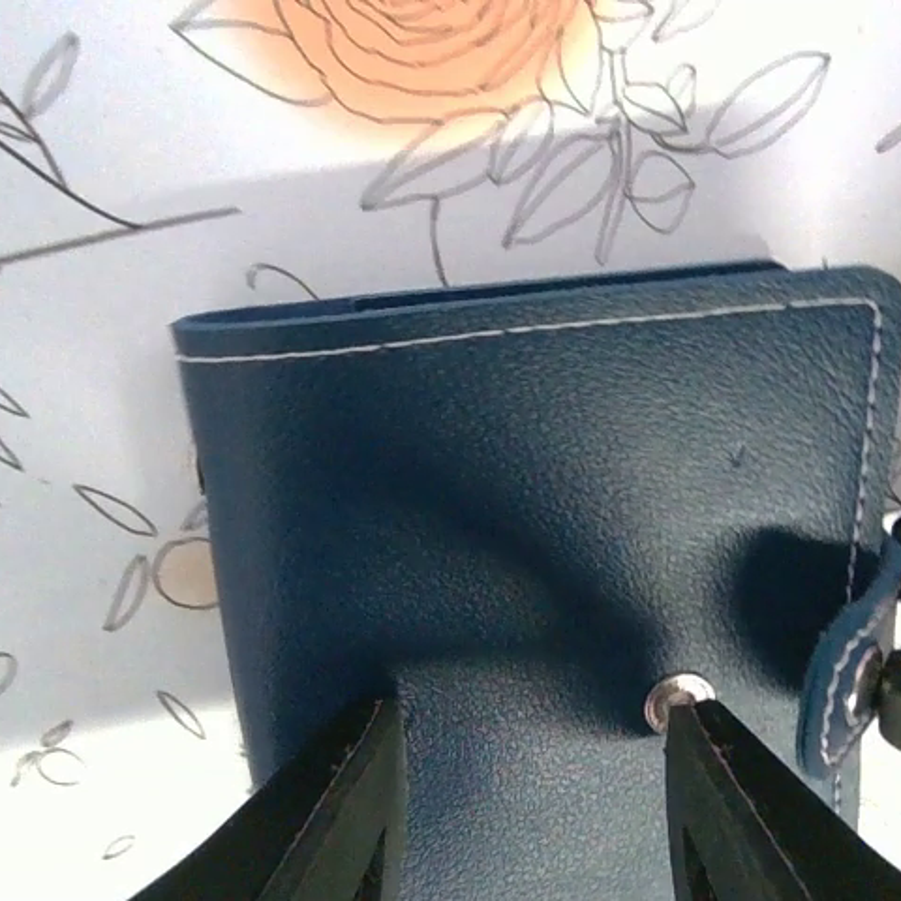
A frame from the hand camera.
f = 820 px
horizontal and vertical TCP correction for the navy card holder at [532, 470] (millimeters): left by 1 and up by 32
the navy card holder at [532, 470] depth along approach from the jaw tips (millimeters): 7
